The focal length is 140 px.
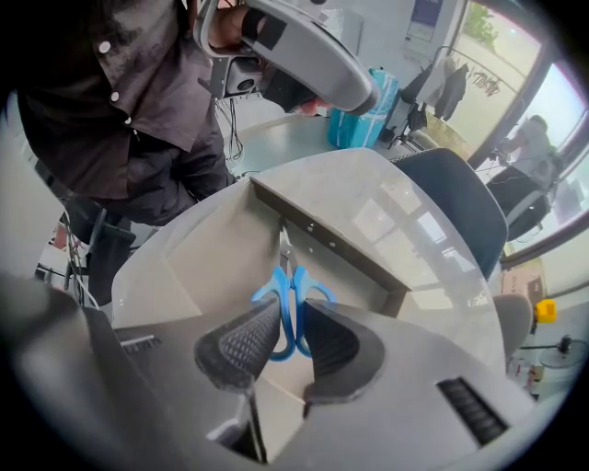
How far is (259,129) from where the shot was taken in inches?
65.75

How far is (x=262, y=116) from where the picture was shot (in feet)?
5.62

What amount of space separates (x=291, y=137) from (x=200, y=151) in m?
1.65

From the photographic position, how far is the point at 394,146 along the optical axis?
1.50 metres

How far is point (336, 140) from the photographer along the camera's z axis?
1430 mm

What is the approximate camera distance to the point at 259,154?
1.37 meters

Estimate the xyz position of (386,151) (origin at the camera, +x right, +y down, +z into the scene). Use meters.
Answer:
(1.157, -1.051, 1.435)

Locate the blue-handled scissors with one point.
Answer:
[291,292]

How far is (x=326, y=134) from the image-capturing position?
1570 mm

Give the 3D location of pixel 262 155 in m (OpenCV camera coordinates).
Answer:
(-0.351, -0.849, 1.363)

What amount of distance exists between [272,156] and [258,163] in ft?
0.57

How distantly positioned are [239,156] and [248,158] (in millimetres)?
131

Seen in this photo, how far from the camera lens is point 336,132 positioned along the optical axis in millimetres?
1374

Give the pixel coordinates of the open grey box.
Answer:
(325, 246)

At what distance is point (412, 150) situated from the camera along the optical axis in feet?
4.79

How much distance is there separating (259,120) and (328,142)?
3.798 ft
